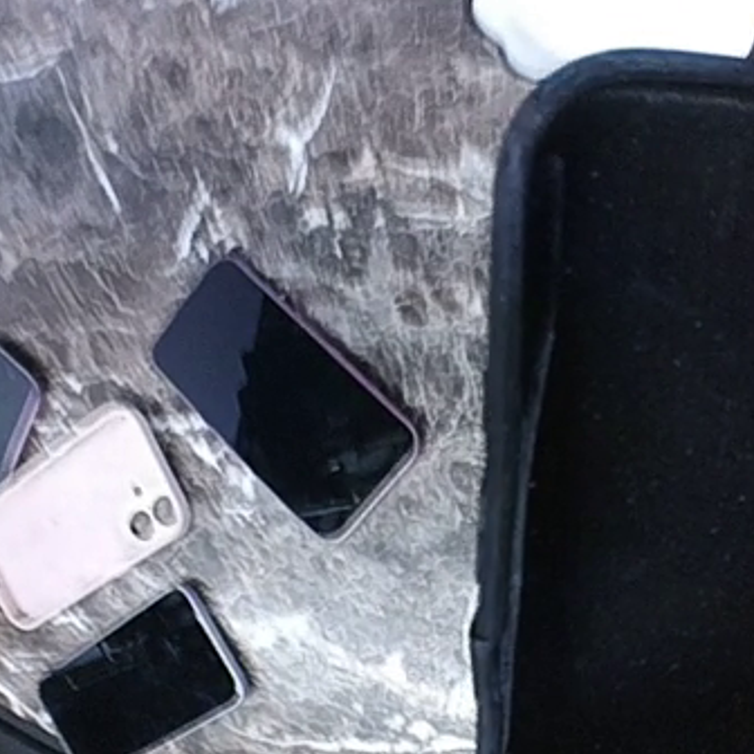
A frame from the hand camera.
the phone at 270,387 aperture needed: 7 cm
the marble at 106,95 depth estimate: 39 cm
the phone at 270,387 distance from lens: 36 cm
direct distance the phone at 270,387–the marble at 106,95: 22 cm
